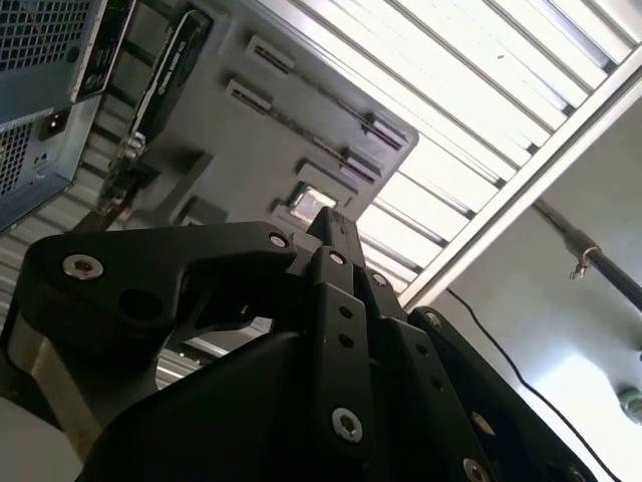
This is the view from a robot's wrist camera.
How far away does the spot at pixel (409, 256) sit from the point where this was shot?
About 41.4 centimeters
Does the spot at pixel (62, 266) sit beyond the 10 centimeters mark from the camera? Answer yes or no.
No
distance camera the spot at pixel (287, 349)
About 8.2 centimeters
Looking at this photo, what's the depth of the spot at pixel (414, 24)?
About 30.2 centimeters
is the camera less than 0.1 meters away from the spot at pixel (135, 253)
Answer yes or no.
Yes
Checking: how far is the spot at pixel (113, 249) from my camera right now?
About 7.9 centimeters
